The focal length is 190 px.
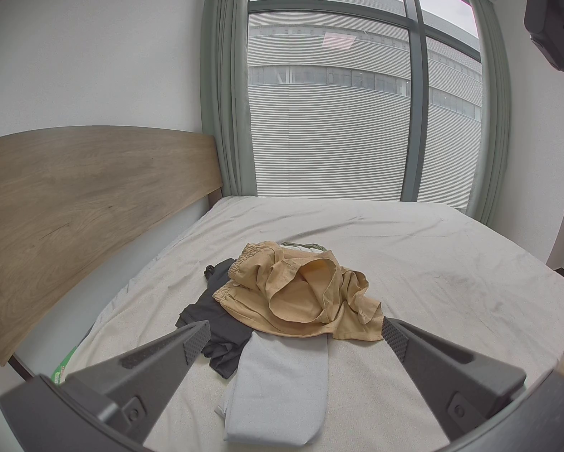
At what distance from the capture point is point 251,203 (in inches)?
48.31

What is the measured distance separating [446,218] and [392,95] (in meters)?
1.076

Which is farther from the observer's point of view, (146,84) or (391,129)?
(391,129)

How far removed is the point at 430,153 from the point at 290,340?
1775 mm

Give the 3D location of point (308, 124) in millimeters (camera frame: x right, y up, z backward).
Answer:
(202, 792, -1330)

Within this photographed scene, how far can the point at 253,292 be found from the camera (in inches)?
16.12

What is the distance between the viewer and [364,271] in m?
0.551

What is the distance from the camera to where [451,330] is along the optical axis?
11.73 inches

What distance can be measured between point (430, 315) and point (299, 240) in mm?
521

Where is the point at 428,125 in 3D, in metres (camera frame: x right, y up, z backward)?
(1.207, 0.854, -1.161)

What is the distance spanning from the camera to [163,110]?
764 mm

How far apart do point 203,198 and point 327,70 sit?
1.360 meters

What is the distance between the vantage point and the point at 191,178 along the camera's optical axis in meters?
0.961

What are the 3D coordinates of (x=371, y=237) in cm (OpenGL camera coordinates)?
(39.0, -5.0, -75.8)

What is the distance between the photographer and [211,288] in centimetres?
45.0

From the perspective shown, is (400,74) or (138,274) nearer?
(138,274)

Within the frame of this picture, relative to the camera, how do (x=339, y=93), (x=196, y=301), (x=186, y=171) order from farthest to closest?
1. (x=339, y=93)
2. (x=186, y=171)
3. (x=196, y=301)

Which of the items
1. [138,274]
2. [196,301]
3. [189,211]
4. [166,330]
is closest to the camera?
[166,330]

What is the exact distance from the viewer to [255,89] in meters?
1.250

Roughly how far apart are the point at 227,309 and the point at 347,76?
1.693 meters

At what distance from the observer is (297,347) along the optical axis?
1.038 feet

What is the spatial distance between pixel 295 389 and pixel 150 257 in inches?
27.55

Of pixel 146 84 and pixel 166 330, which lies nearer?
pixel 166 330
